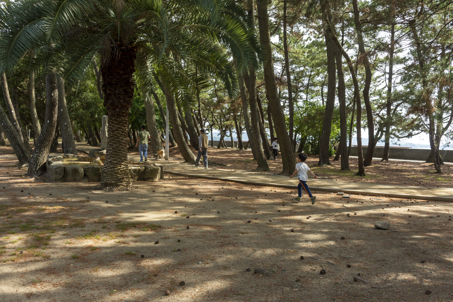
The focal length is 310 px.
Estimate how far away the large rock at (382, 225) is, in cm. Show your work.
Opposite edges: (374, 224), (389, 226)
True size ≈ 29.9 cm
Apparent size = √((389 − 374)² + (226 − 224)²) = 15 px
Distance = focal length × true size ÷ apparent size = 310 × 29.9 ÷ 15 = 617.9 cm
